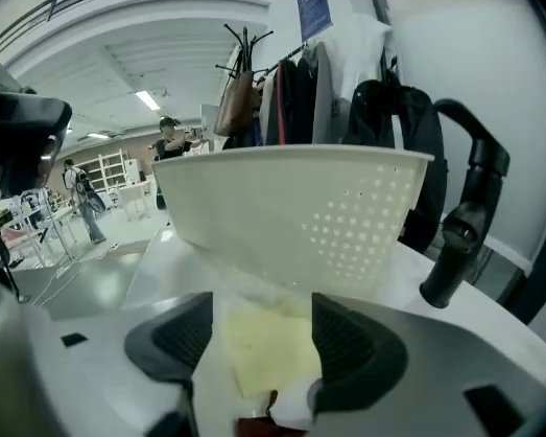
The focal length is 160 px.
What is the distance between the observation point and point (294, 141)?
0.631m

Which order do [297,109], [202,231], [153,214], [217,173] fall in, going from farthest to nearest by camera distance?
[153,214] > [297,109] > [202,231] > [217,173]

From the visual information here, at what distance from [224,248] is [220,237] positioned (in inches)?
0.73

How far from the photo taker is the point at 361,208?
12.4 centimetres

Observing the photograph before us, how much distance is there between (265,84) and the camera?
0.683 metres

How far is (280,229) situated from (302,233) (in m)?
0.023

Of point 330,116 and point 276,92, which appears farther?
point 276,92

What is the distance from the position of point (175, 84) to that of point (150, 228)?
296.5 cm

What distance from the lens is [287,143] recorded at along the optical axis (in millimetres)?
653

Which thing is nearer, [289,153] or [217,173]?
[289,153]

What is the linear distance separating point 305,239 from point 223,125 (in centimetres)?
78.4

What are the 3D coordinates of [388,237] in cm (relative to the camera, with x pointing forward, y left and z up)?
(11.4, -9.4, -1.5)

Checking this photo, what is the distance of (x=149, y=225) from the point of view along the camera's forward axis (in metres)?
2.625

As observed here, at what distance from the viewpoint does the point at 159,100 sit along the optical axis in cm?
243.8

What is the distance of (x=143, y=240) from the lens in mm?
2007

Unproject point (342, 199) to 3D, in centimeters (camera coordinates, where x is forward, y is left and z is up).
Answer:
(13.0, -6.0, 1.6)

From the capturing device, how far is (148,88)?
1987 mm
